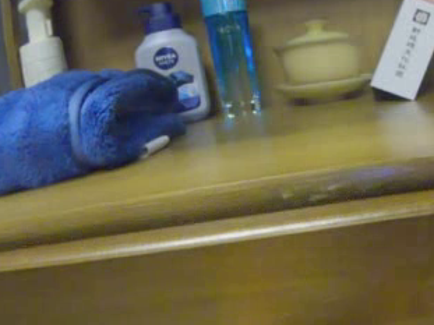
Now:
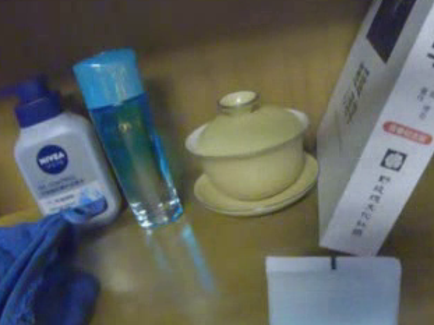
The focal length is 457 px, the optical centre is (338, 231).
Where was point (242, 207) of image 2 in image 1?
[313, 88]
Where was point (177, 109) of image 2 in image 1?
[268, 39]
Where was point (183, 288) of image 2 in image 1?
[259, 122]
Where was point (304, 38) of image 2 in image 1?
[364, 4]
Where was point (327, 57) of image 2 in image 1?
[381, 19]
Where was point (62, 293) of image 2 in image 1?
[162, 104]
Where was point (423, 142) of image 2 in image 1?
out of view
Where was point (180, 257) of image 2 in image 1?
[258, 117]
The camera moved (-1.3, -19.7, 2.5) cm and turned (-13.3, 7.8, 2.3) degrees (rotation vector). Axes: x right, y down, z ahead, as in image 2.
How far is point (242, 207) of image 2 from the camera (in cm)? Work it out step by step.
In image 1: (313, 88)
Lens distortion: too large to triangulate
Depth: about 29.5 cm
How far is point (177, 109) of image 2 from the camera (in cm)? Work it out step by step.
In image 1: (268, 39)
Lens distortion: too large to triangulate
Depth: about 35.0 cm
